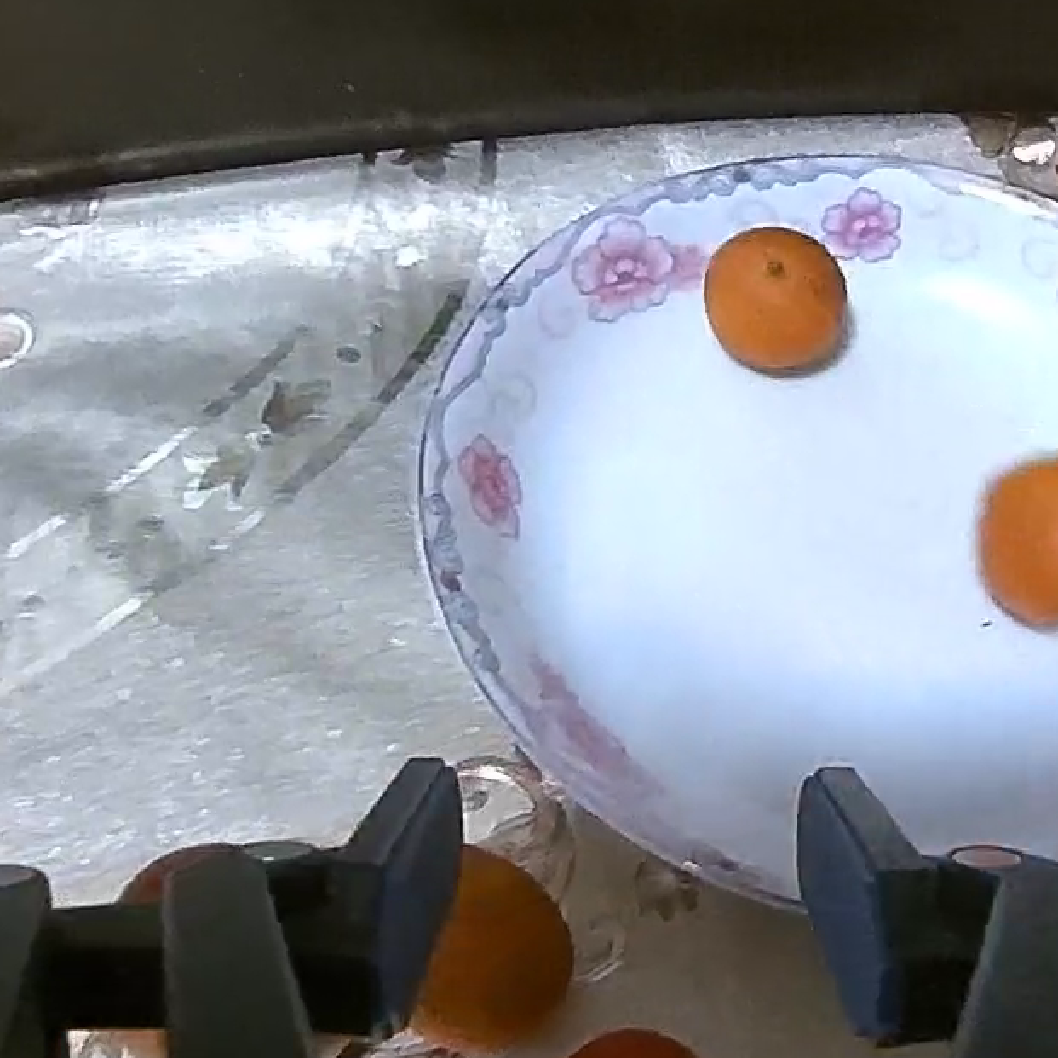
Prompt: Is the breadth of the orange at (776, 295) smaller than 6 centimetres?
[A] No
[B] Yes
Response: [B]

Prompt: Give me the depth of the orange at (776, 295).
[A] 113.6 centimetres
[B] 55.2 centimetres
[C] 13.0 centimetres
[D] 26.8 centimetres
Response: [D]

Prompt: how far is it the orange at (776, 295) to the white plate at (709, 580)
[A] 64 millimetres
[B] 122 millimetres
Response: [A]

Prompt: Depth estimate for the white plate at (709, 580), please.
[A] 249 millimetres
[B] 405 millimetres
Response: [A]

